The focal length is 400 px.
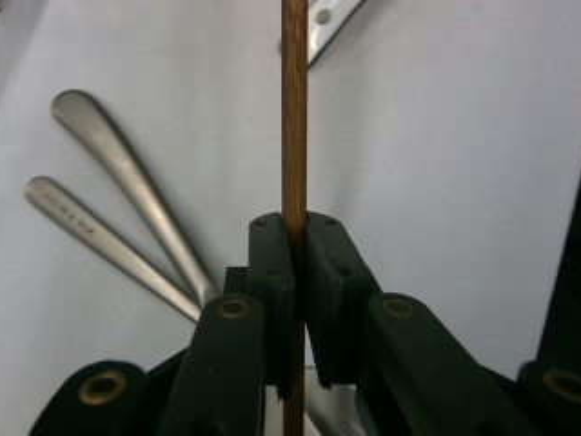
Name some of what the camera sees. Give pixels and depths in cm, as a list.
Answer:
- brown chopstick [295, 109]: 8.7 cm

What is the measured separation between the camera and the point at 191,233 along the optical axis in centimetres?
15.7

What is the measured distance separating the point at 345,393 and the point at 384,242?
57mm

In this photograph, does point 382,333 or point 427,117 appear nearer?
point 382,333

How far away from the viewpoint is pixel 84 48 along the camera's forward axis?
0.169 meters

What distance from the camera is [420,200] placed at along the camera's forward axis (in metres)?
0.159

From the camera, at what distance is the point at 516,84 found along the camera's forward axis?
165mm

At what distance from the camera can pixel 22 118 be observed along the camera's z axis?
0.539 ft

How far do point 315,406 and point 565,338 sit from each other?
0.137 m

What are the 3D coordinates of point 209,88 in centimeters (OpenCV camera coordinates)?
(-3.5, -5.6, 16.6)

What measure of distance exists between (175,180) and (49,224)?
0.185 ft

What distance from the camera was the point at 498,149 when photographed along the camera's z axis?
162 mm

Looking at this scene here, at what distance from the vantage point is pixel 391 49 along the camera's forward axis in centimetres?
16.8

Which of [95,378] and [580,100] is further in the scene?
[580,100]

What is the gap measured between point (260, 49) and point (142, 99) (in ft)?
0.181

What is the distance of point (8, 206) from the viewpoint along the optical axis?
15.9 cm

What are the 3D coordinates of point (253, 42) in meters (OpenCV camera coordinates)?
(-0.016, -0.076, 0.169)
